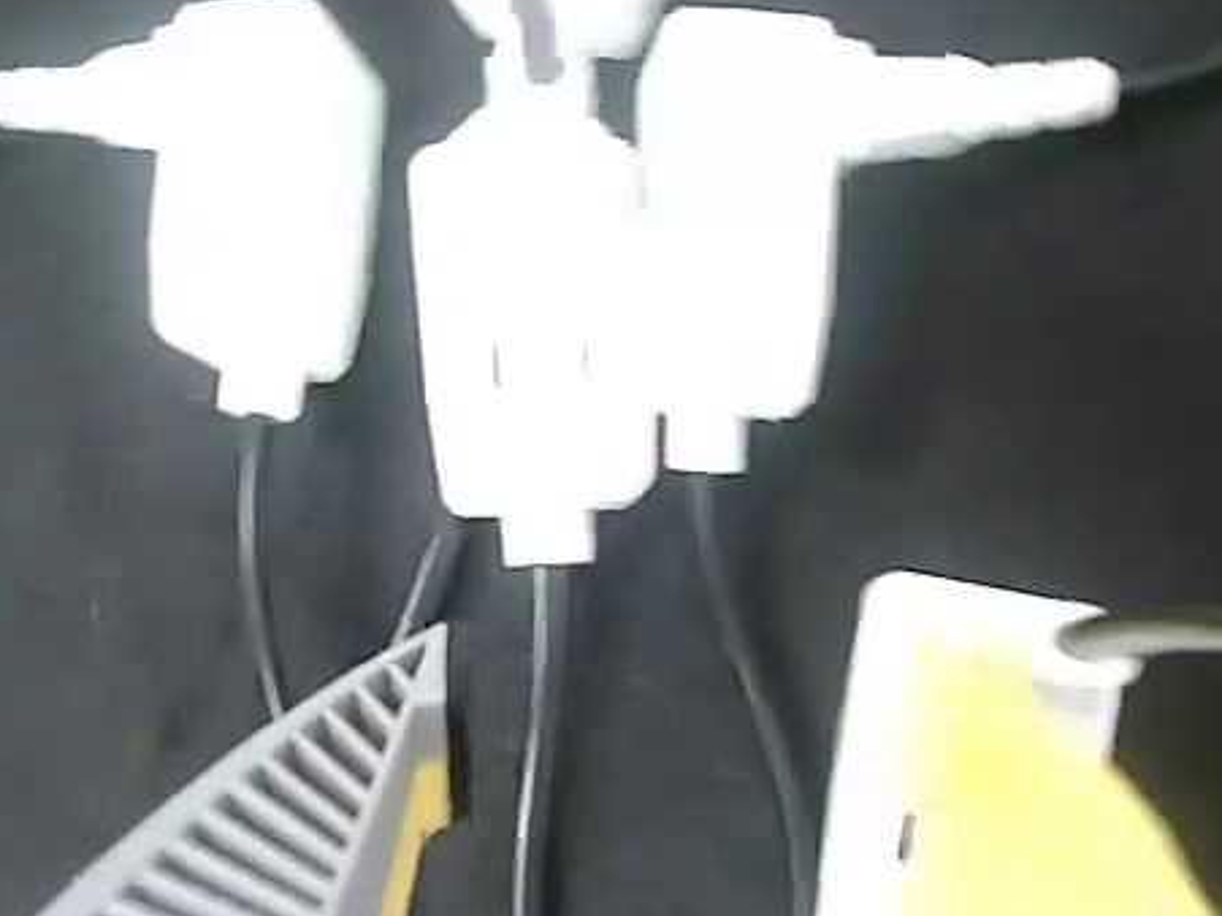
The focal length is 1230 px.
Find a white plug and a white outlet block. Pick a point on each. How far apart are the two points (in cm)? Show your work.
White plug: at (250, 96), depth ≈ 16.6 cm
White outlet block: at (914, 613), depth ≈ 14.3 cm
Difference across the image ≈ 10.6 cm
Depth difference = 16.6 − 14.3 = 2.3 cm
Total distance = √(difference across the image² + depth difference²) = √(10.6² + 2.3²) = 10.8 cm
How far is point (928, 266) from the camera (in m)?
0.172
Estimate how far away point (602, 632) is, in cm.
17.4
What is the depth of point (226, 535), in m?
0.186
